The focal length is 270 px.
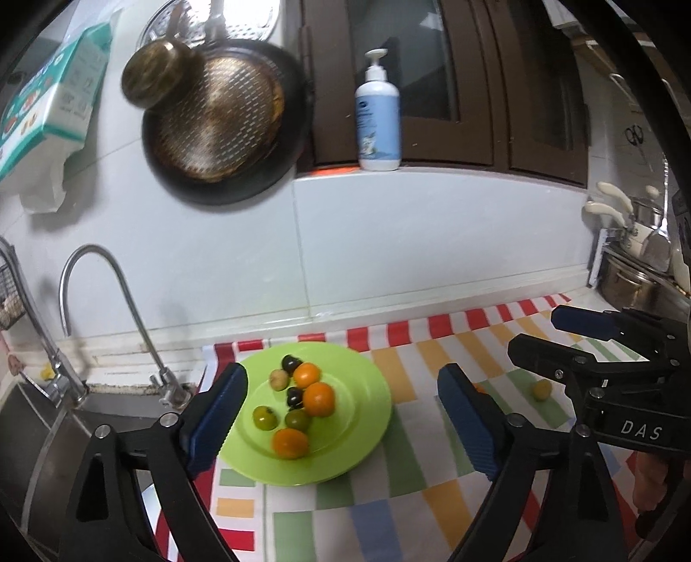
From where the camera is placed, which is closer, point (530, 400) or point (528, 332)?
point (530, 400)

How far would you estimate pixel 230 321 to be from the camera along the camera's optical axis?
1.268 feet

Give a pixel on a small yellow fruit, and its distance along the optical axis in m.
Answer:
(540, 388), 0.250 m

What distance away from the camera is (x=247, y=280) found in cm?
36.3

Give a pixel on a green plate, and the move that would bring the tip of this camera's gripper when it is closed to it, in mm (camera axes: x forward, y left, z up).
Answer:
(366,415), offset (140, -27, -99)

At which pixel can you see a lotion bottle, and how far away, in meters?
(377, 112), 0.291 meters

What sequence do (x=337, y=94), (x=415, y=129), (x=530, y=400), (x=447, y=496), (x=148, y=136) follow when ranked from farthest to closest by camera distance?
1. (x=415, y=129)
2. (x=337, y=94)
3. (x=530, y=400)
4. (x=148, y=136)
5. (x=447, y=496)

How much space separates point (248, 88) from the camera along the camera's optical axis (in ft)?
0.694

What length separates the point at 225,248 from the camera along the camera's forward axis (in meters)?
0.336

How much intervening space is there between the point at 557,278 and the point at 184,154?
28.26 inches

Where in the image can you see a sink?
(43, 431)

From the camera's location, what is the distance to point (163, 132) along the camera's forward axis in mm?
214

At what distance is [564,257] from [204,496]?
77.1cm

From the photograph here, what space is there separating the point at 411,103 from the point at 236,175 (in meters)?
0.314

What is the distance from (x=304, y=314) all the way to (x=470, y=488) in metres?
0.325

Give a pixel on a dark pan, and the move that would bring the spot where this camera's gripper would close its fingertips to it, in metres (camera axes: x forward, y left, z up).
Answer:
(225, 124), offset (0.098, 0.129, 0.221)

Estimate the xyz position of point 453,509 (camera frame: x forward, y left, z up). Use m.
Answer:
(0.167, -0.102, -0.196)

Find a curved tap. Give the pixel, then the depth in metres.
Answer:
(128, 296), 0.241 metres

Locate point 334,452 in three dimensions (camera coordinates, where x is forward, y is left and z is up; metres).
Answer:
(0.232, 0.008, -0.159)

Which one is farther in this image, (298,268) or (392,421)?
(298,268)

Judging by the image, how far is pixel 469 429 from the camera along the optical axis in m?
0.078

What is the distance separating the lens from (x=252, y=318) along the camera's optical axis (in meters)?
0.391

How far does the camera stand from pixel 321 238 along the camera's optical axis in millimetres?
355
